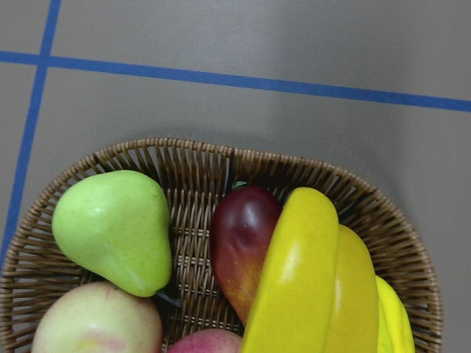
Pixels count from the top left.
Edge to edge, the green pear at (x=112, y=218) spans 6.9cm.
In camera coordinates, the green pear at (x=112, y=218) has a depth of 20.7cm.
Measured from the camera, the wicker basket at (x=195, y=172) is 25.6cm away.
